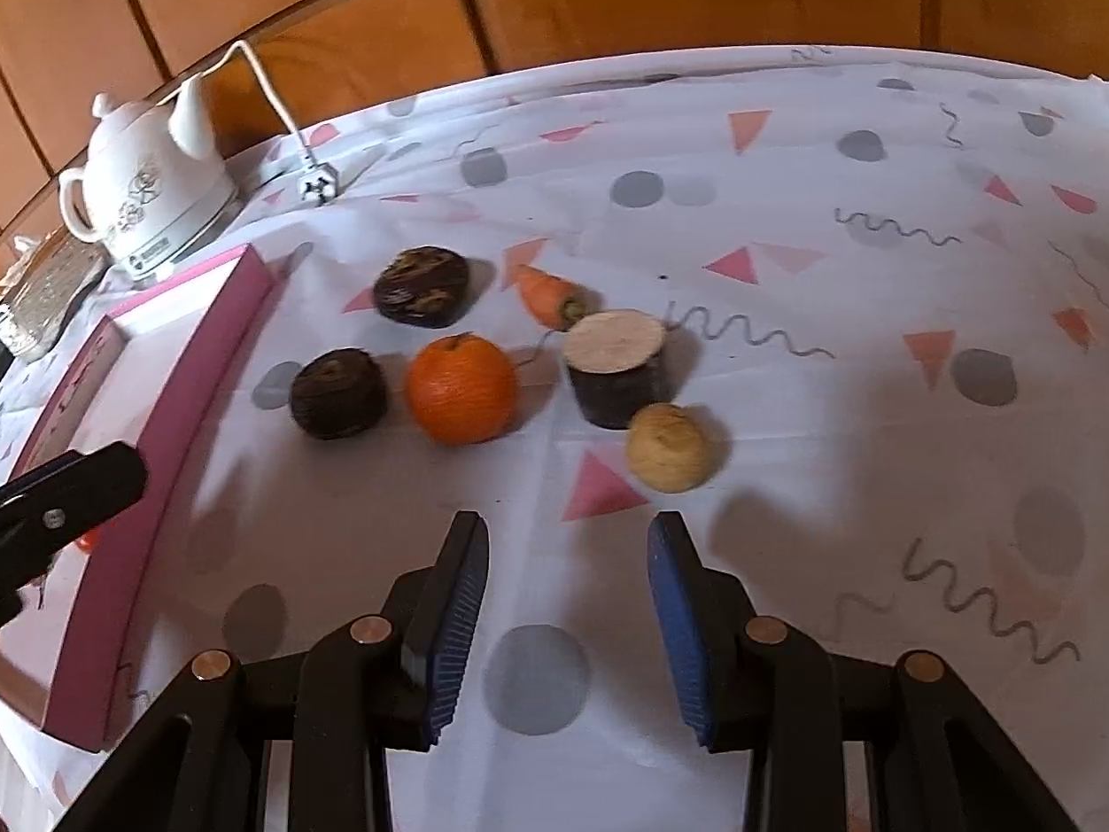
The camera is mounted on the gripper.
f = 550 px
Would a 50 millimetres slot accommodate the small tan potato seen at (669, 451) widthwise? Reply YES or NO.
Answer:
YES
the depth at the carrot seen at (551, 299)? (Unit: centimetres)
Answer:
The depth is 21.9 centimetres.
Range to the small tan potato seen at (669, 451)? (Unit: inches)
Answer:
About 6.0 inches from the camera.
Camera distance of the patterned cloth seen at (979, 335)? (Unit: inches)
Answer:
It's roughly 6.9 inches from the lens.
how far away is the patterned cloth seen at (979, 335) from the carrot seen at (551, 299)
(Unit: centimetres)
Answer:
About 17.9 centimetres apart.
